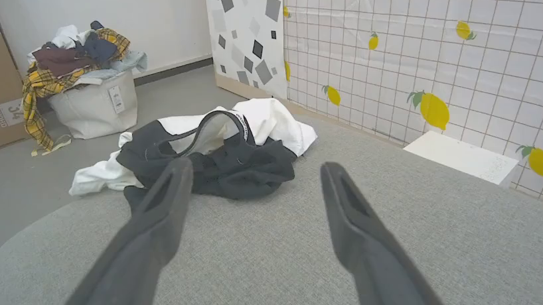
Which sits further from the lens, the spot at (306, 90) or the garment at (218, 150)? the spot at (306, 90)
What is the distance between the garment at (218, 150) and the spot at (480, 289), measured point to point? Answer in mm. 272 millimetres
Could you estimate how far the spot at (134, 3) is from the camera? Answer in mm. 1662 millimetres
Which is nearer in depth, the spot at (541, 211) or the spot at (253, 283)? the spot at (253, 283)
What's the 3D distance the spot at (134, 3) to the spot at (253, 283)? Answer in mm. 1804 millimetres
how far is it the spot at (247, 77) to the spot at (541, 211)
Answer in mm. 1277 millimetres
